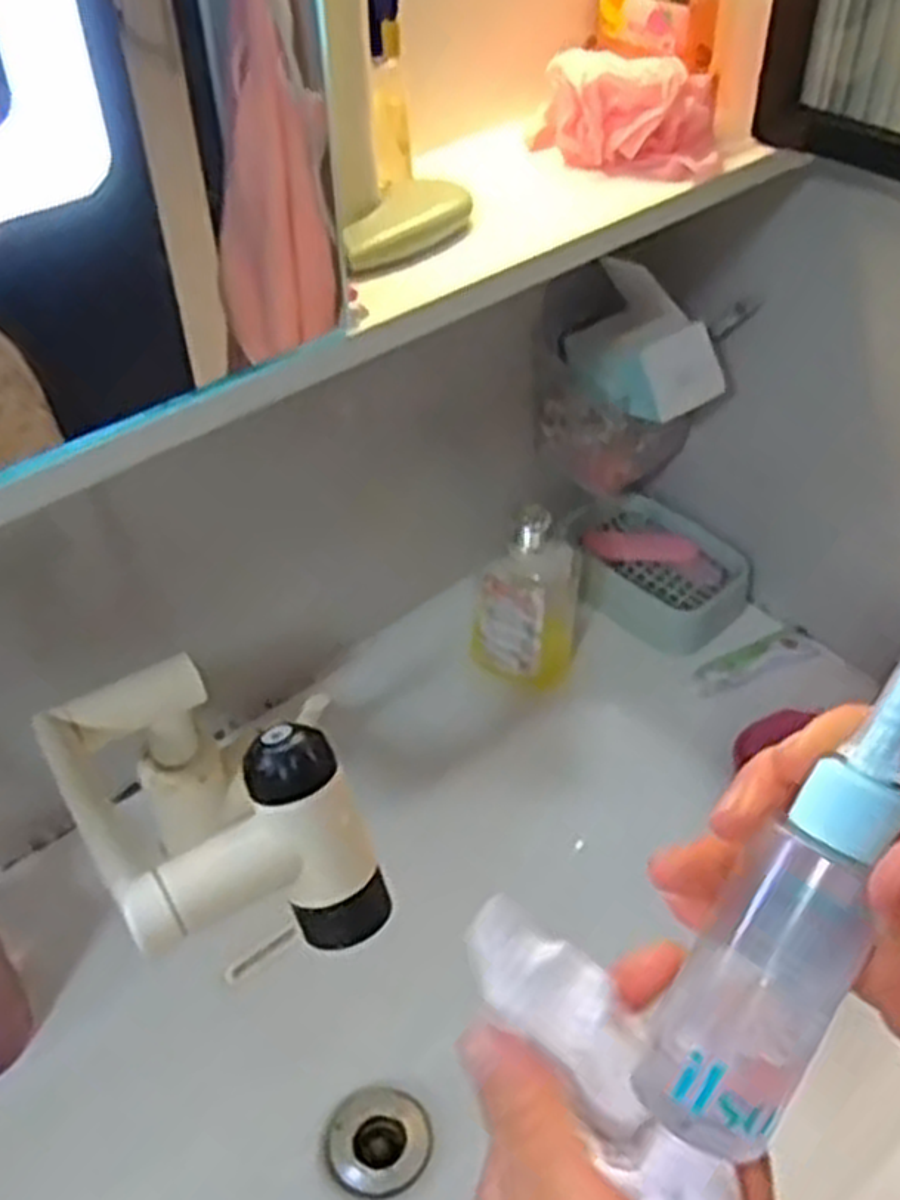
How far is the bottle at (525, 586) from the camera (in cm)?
73.5
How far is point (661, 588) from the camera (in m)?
0.781
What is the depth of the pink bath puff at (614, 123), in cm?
53.7
